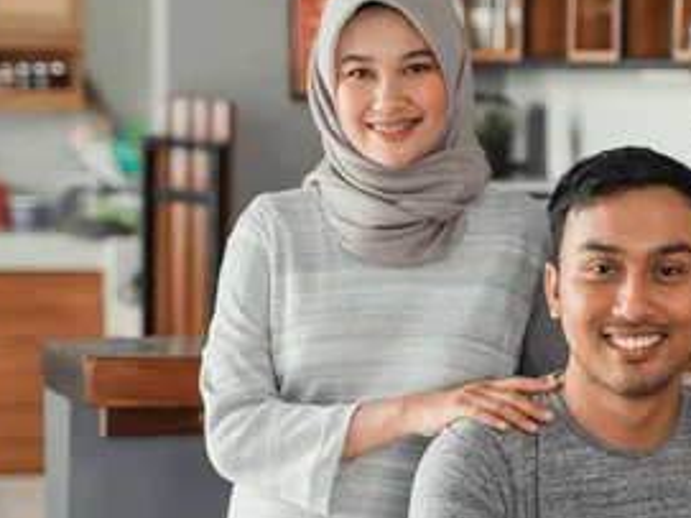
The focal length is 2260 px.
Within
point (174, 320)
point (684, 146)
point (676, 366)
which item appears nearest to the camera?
point (676, 366)

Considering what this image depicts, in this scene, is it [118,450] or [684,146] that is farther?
[684,146]

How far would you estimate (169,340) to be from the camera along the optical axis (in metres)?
3.82

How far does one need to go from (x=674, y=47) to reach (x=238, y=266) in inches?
121

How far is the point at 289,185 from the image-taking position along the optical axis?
292 inches

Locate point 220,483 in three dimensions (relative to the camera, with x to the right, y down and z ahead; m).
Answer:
(-0.20, 0.36, 3.67)

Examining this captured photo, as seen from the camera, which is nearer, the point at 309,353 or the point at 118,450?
the point at 309,353

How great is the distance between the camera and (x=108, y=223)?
352 inches

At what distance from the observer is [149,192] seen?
7.46 metres

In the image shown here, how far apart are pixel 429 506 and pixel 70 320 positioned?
21.4ft

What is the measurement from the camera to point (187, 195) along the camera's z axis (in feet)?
23.6

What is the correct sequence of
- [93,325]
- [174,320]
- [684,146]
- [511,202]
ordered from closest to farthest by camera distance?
[511,202], [684,146], [174,320], [93,325]

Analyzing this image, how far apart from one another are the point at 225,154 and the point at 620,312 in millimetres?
4760

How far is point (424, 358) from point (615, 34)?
131 inches

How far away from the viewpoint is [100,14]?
9.85 metres

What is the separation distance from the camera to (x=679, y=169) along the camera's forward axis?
92.0 inches

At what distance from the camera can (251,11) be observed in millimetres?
7369

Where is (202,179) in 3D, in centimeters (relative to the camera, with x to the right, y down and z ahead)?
(-44, -25, 711)

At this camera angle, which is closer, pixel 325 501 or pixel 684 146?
pixel 325 501

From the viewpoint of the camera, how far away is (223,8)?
7344mm

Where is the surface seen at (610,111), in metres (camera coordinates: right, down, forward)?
(0.77, -0.43, 6.54)

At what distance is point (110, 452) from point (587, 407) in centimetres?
146

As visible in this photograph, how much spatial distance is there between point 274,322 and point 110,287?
5.97 metres
